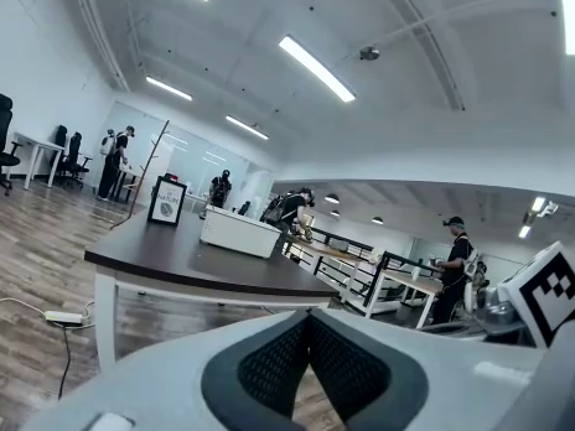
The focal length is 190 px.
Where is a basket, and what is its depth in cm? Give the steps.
Location: (242, 232)
Edge pixels: (204, 223), (274, 245)
Size in pixels = sqrt((274 - 204)**2 + (245 - 223)**2) = 73 px
Physical size ~ 32.6 cm
Depth = focal length * physical size / size in pixels = 190 * 32.6 / 73 = 84.8 cm
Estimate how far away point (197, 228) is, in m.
0.930
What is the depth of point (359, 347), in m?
0.066
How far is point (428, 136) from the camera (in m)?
2.676
